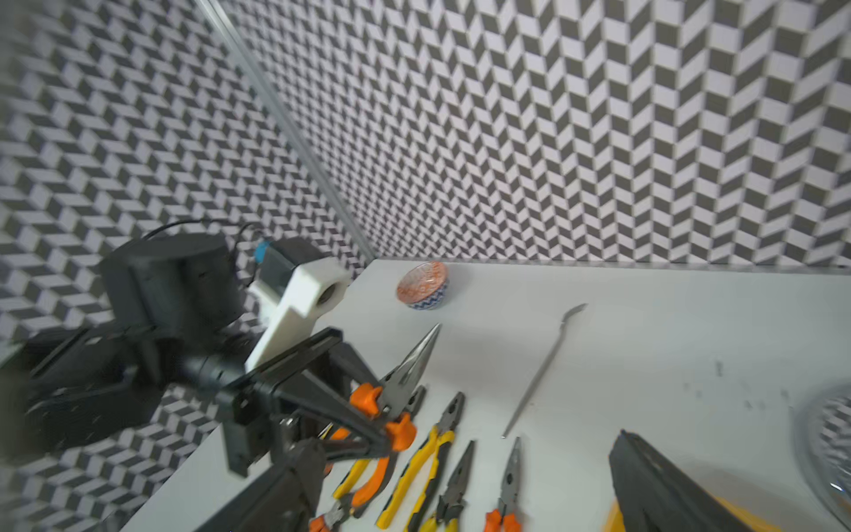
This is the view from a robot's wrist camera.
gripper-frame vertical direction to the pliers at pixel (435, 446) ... Down.
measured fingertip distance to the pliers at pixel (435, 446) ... 331 millimetres.
